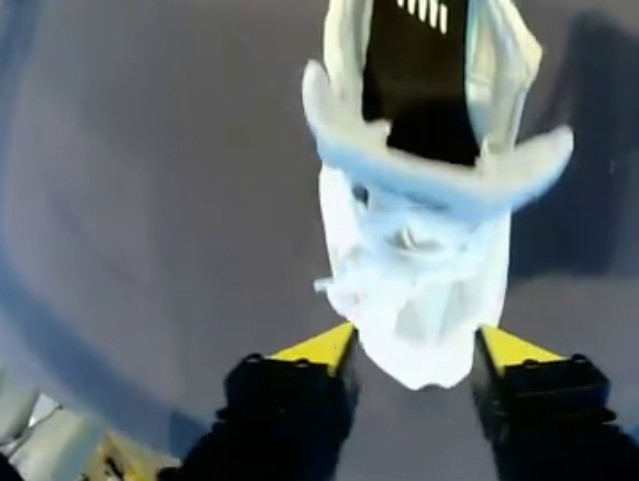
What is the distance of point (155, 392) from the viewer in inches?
12.70

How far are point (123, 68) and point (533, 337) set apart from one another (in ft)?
1.253

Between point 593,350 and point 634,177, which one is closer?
point 634,177

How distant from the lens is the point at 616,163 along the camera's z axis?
0.193m

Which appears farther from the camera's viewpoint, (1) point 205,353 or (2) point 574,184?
(1) point 205,353

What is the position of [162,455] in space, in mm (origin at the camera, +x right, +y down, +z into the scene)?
(-192, 242, 349)

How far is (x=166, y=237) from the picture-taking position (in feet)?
0.912

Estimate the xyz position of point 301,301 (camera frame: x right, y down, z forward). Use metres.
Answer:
(-0.014, 0.043, 0.263)

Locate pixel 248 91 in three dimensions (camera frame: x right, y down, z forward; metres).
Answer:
(-0.052, -0.098, 0.239)

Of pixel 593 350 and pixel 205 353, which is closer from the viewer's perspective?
pixel 593 350

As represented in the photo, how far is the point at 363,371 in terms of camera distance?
267 millimetres

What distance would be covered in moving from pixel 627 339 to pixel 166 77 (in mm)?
416

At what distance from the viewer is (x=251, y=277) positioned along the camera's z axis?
0.878ft

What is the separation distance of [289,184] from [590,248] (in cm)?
21.3

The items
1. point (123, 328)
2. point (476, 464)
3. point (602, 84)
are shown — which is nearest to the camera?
point (602, 84)

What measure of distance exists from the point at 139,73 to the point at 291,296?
0.208 meters

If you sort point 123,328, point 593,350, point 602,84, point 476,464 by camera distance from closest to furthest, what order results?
point 602,84 < point 593,350 < point 476,464 < point 123,328

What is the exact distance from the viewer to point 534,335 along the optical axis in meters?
0.233

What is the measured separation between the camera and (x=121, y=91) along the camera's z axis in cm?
26.3

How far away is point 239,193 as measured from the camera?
256 millimetres

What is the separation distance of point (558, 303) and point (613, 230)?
0.220 ft

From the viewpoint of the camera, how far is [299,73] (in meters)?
0.229

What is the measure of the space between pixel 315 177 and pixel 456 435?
23.2 cm
